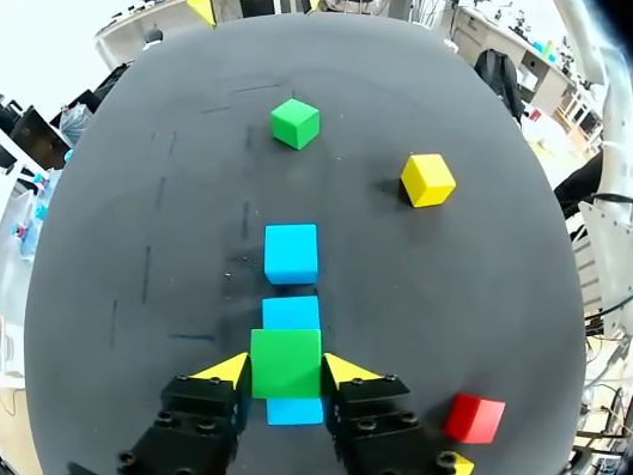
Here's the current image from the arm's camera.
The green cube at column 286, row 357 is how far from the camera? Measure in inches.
3.8 inches.
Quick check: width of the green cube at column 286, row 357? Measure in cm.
2.7 centimeters.
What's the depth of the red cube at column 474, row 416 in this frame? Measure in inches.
4.0 inches.
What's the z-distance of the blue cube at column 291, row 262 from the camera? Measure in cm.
14.3 centimeters.
